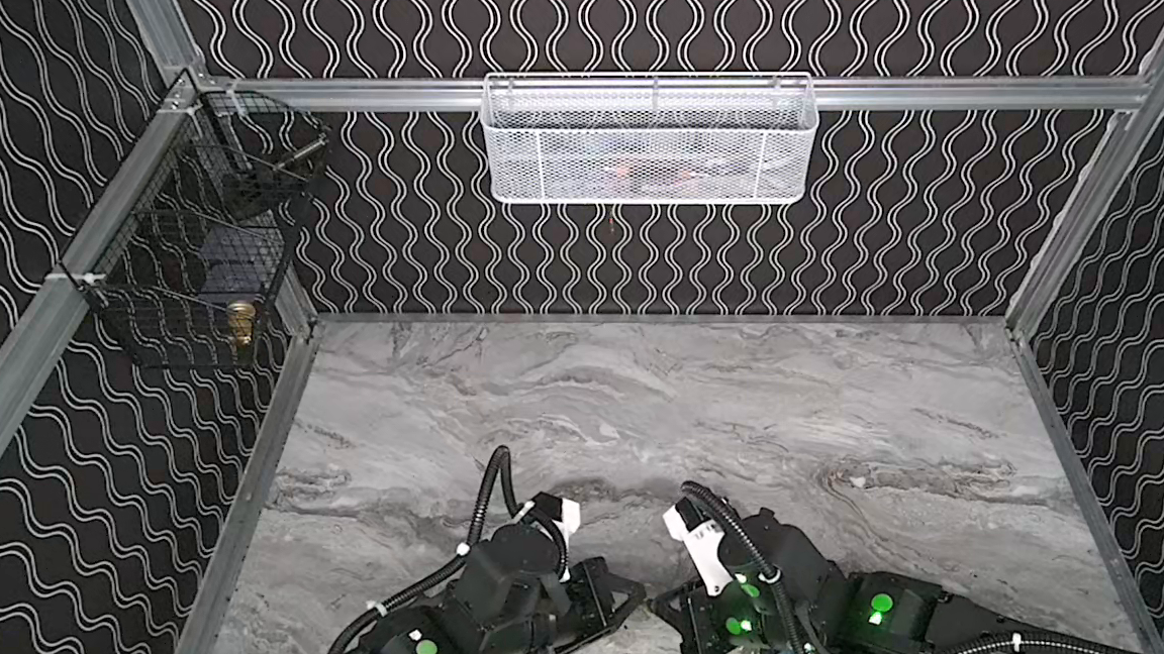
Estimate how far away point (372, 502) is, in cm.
101.2
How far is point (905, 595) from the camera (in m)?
0.560
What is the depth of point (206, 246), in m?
0.920
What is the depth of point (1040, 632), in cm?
50.9
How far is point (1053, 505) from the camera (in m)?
1.008
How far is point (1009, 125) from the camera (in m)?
1.006
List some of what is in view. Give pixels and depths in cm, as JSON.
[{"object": "red item in white basket", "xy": [625, 169], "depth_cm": 97.3}, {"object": "brass object in black basket", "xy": [240, 311], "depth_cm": 82.4}]
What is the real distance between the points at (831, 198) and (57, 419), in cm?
97.4
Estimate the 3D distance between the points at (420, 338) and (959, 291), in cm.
87.3
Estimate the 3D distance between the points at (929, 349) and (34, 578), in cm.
116.3
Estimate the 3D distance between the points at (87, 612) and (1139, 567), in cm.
123.5
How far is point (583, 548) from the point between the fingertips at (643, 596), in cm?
21.9
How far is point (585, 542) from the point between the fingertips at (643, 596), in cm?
22.1
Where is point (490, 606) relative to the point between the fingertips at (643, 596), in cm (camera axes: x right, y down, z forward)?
-12.2, -4.2, -18.7
